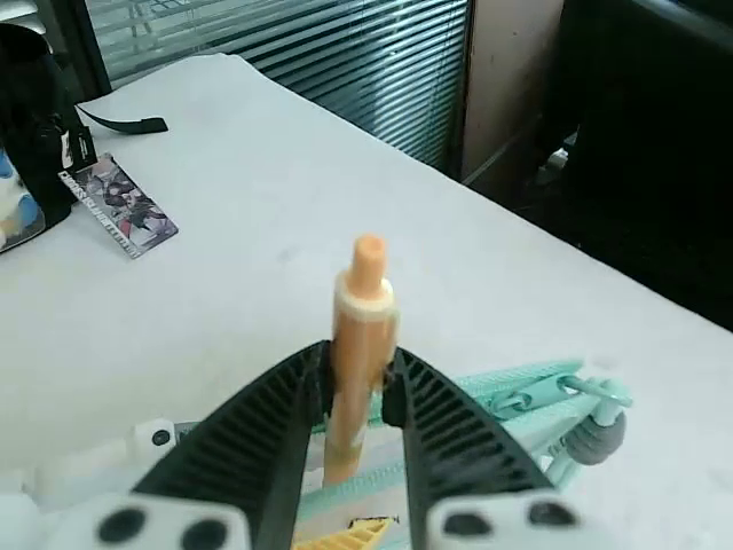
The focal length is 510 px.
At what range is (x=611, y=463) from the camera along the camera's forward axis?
36.0 centimetres

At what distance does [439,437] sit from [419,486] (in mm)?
13

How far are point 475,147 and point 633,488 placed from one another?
100.7cm

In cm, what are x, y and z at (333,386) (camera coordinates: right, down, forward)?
(-1.2, 3.0, 14.1)

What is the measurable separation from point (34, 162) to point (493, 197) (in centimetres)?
122.5

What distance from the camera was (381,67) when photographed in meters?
1.020

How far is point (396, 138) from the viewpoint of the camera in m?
1.170

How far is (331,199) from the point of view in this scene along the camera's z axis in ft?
1.718

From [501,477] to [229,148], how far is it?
0.545 meters

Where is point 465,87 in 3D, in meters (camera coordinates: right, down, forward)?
(0.185, -0.398, 1.095)

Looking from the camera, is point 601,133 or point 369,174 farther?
point 601,133

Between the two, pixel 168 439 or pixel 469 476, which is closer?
pixel 469 476

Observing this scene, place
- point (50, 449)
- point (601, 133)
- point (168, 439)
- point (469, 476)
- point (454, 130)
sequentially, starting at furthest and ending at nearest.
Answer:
point (454, 130), point (601, 133), point (50, 449), point (168, 439), point (469, 476)

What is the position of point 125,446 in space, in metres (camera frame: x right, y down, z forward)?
(-0.086, 0.058, 0.177)

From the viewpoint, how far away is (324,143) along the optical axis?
22.98 inches

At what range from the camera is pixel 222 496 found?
0.082 m

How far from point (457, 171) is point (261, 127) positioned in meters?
0.737

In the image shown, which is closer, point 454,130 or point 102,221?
point 102,221

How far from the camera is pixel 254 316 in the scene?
0.425 metres

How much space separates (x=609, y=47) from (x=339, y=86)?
1.726 feet

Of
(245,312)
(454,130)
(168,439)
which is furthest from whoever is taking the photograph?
(454,130)

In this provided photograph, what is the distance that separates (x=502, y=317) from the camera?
0.438m

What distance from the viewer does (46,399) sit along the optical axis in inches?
14.56
